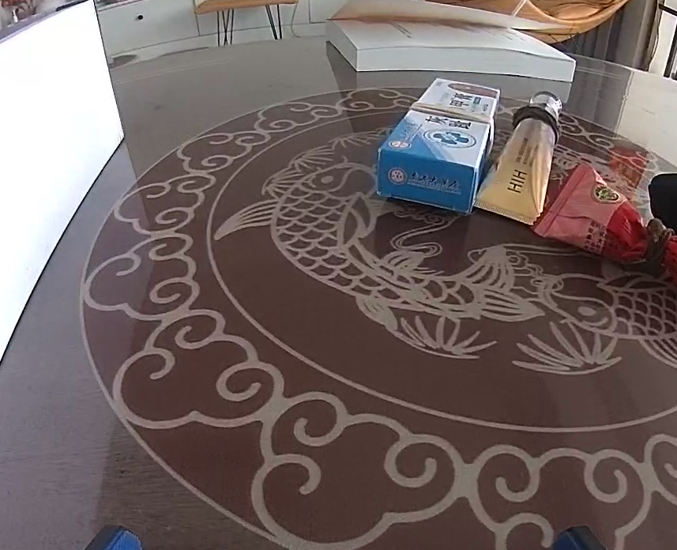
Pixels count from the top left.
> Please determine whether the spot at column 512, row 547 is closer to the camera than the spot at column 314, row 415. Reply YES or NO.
YES
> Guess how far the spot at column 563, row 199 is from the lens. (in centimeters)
Around 19.6 cm
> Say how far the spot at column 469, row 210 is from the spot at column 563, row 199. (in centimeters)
Around 4.3 cm
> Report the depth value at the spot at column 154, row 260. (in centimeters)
Around 19.2 cm
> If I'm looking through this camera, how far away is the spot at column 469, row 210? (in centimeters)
Around 20.1 cm
